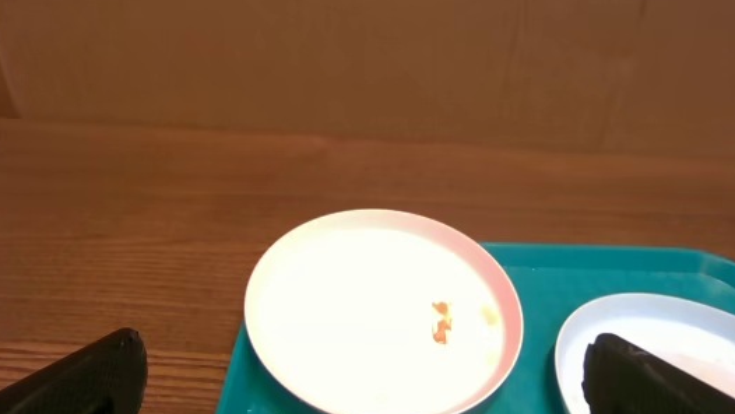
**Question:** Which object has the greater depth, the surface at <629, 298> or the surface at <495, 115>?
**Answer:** The more distant is the surface at <495, 115>.

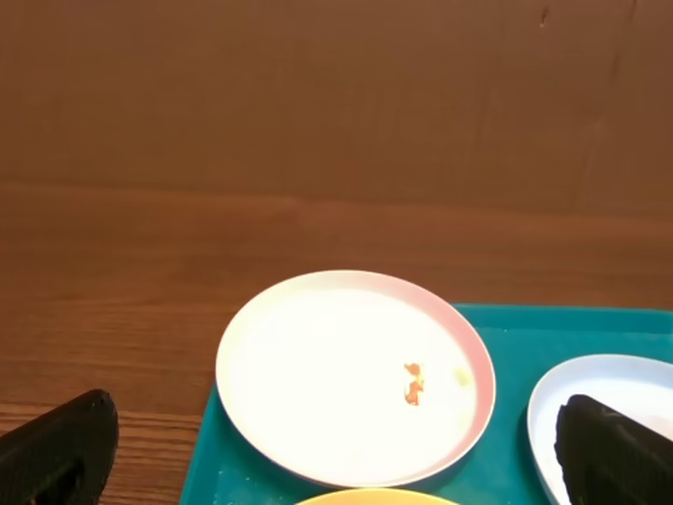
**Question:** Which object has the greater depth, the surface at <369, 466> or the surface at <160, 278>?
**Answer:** The more distant is the surface at <160, 278>.

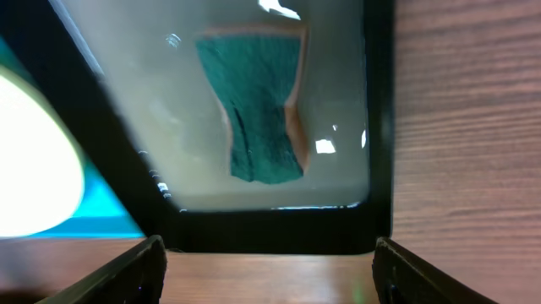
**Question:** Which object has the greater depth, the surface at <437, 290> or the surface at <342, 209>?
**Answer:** The more distant is the surface at <342, 209>.

